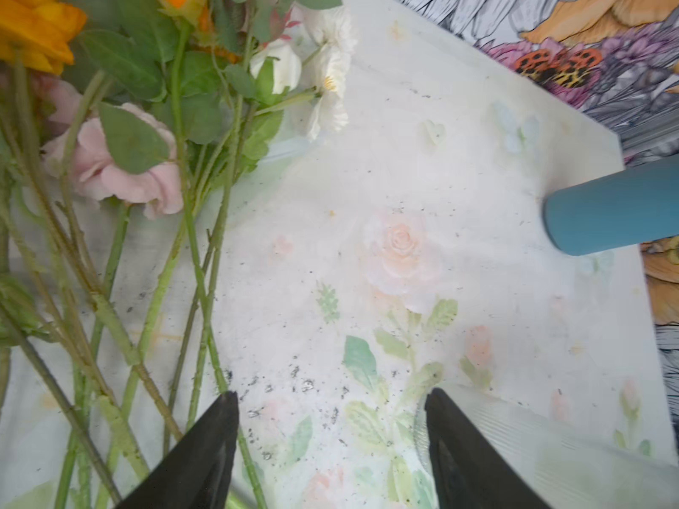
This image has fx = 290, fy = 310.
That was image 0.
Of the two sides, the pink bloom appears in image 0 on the left.
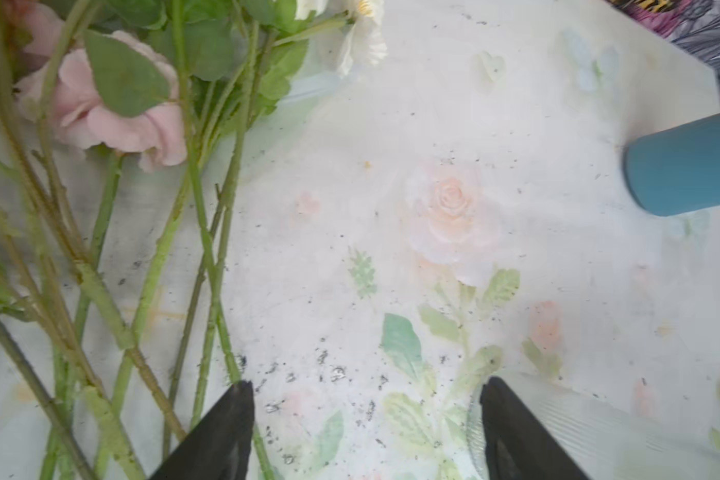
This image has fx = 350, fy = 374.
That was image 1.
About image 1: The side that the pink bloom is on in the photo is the left.
